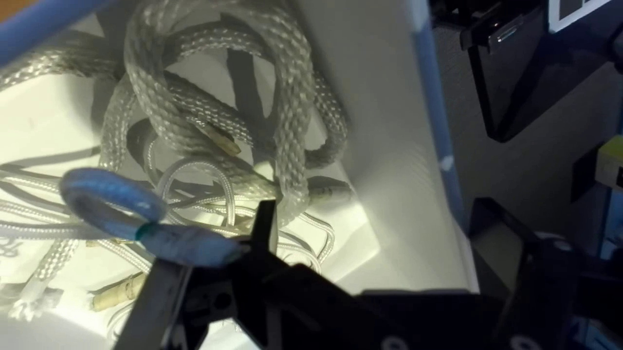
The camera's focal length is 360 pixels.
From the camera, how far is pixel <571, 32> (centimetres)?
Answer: It's 38.1 cm away.
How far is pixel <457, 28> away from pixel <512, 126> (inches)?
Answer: Straight line: 6.3 in.
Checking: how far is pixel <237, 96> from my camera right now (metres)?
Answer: Its depth is about 0.243 m.
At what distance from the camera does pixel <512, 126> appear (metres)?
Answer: About 0.420 m from the camera.
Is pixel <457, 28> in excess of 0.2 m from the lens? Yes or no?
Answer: yes
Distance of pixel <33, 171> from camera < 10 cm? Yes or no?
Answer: no
